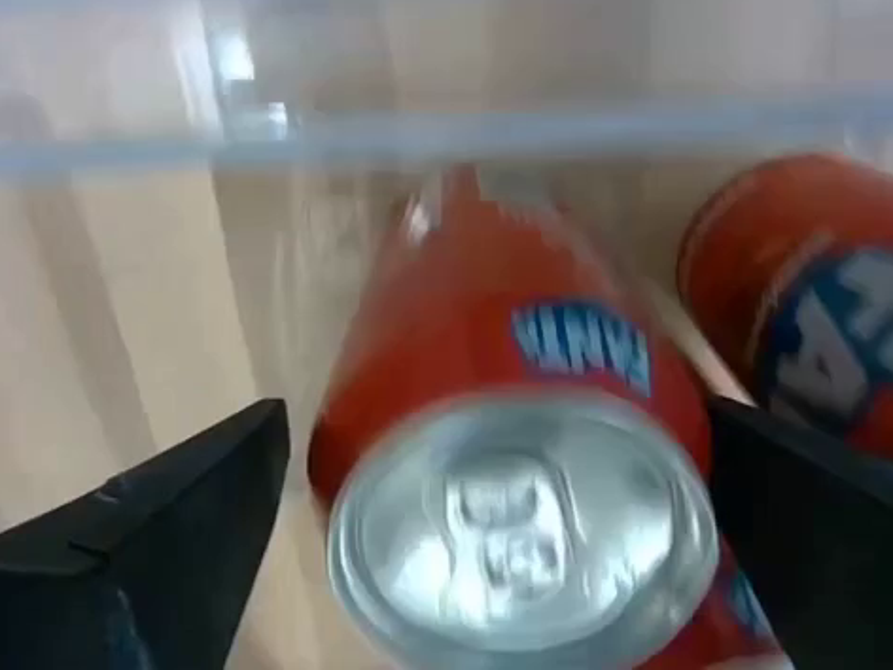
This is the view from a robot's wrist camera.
Left or right of the gripper: the red soda can seen at (869, 288)?
A) left B) right
Answer:
B
in gripper-cam coordinates, is the red soda can seen at (869, 288) an up move or a down move?
A) up B) down
Answer:
A
Is the silver can seen at (523, 544) within a radius of 40mm around the gripper fingertips?
A) Yes B) No
Answer:
A
How much more forward travel do the fingers need to be level with the red soda can seen at (869, 288)? Measure in millimetres.
Answer:
16mm
